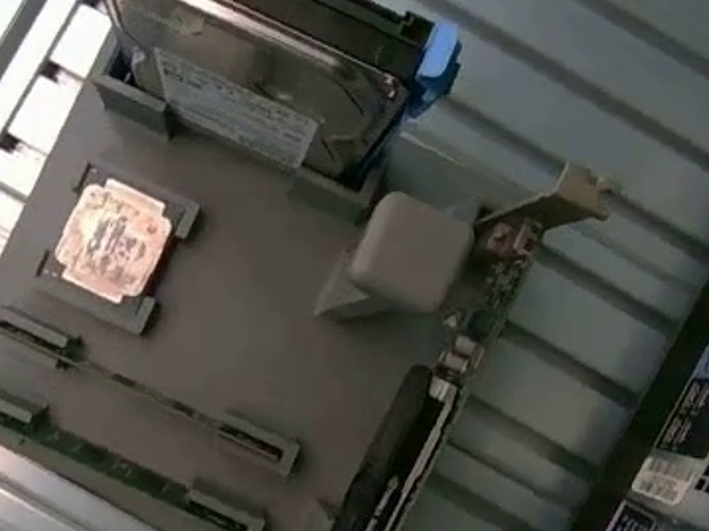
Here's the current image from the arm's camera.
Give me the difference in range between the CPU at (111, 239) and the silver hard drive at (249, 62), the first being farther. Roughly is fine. 9 cm.
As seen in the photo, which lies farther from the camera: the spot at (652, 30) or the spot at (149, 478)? The spot at (652, 30).
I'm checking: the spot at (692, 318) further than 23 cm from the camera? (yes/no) Yes.
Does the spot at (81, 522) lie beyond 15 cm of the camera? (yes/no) Yes.
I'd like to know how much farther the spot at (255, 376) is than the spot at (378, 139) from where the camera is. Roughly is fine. 7 cm.
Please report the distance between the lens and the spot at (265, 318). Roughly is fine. 35 cm.
